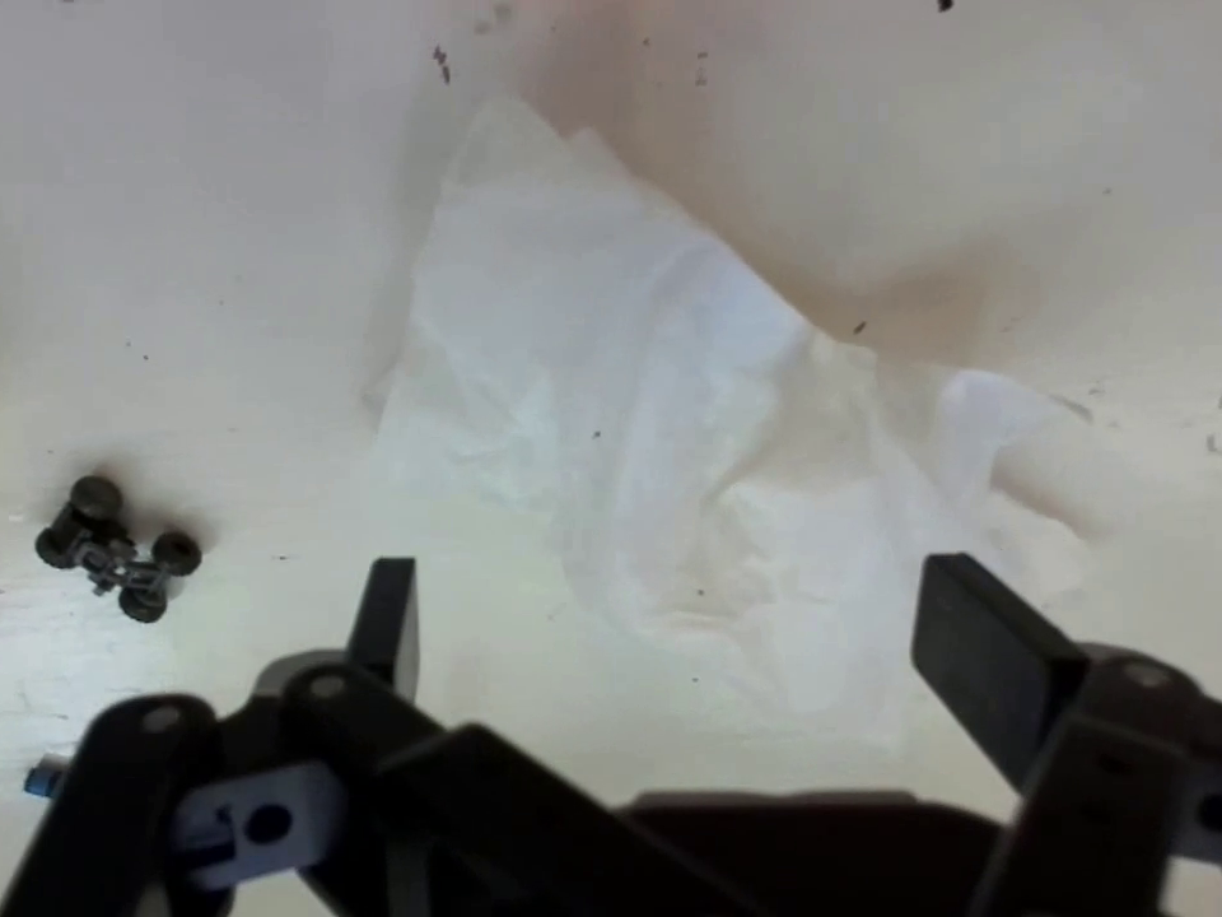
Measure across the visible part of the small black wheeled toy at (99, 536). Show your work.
Real span ~ 3.5 cm
Opposite edges: (60, 509), (169, 584)
Span in pixels = sqrt((169 - 60)**2 + (584 - 509)**2) = 132 px
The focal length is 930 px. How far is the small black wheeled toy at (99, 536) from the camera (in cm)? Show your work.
Depth = focal length * real span / span in pixels = 930 * 3.5 / 132 = 24.7 cm
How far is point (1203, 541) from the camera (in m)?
0.26
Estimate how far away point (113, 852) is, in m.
0.09
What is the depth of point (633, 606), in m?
0.27
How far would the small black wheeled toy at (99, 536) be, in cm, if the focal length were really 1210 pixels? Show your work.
Depth = focal length * real span / span in pixels = 1210 * 3.5 / 132 = 32.1 cm
